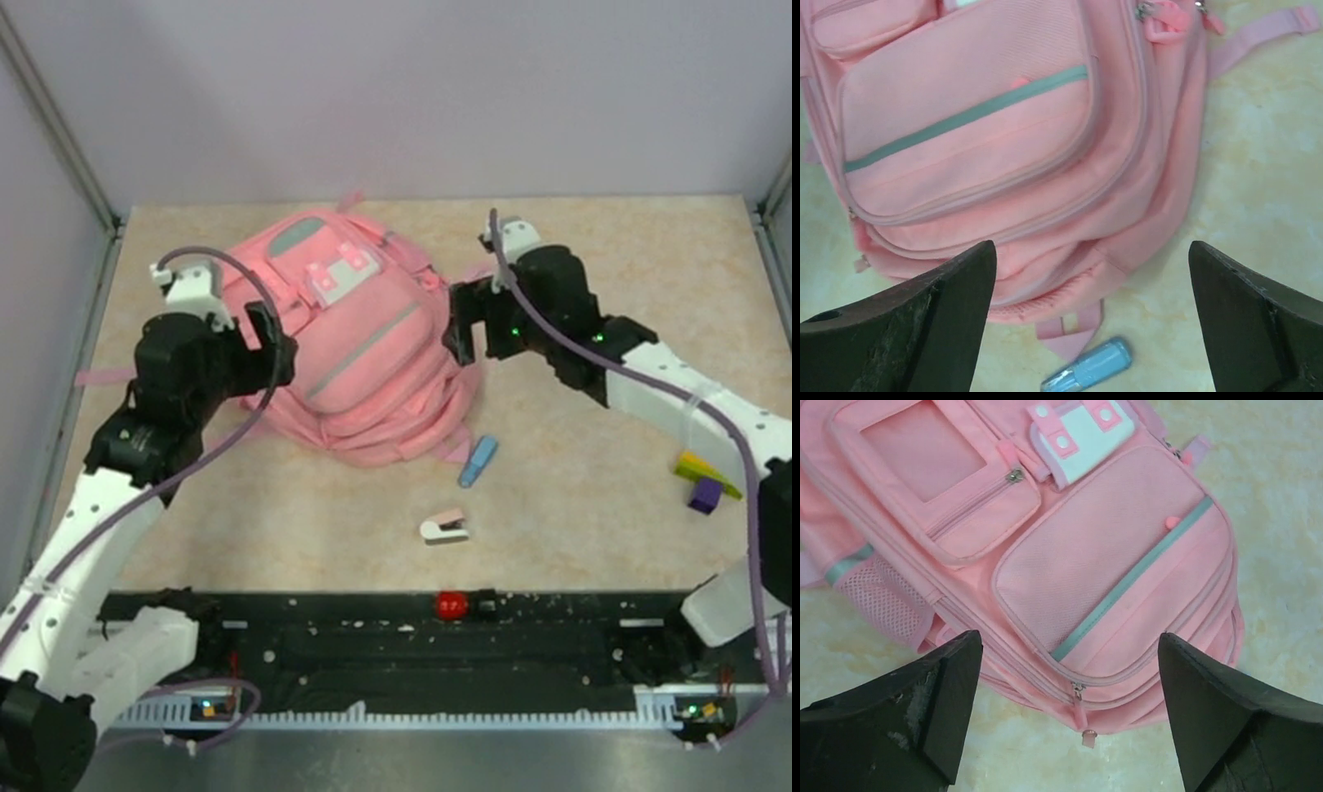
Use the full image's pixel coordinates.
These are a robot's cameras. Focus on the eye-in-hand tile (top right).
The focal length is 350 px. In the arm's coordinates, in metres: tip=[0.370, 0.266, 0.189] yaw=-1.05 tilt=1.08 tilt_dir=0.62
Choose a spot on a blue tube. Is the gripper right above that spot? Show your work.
Blue tube: pixel (1087, 368)
Where the gripper would land: (1125, 256)
Gap right in the image ≈ -0.038 m
Gap up in the image ≈ -0.091 m
Image right, in the arm's axes = (cos(yaw), sin(yaw)) = (cos(-1.05), sin(-1.05)) = (0.498, -0.867)
Image up, in the arm's axes = (-sin(yaw), cos(yaw)) = (0.867, 0.498)
Move = gap right * image right + gap up * image up = -0.038 * (0.498, -0.867) + (-0.091) * (0.867, 0.498) = (-0.098, -0.012) m
Goal = tip + move = (0.370, 0.266) + (-0.098, -0.012) = (0.272, 0.254) m
Length of the move = sqrt((-0.098)^2 + (-0.012)^2) = 0.099 m
Lined up (within 0.02 m)? 0.099 >= 0.02, so no
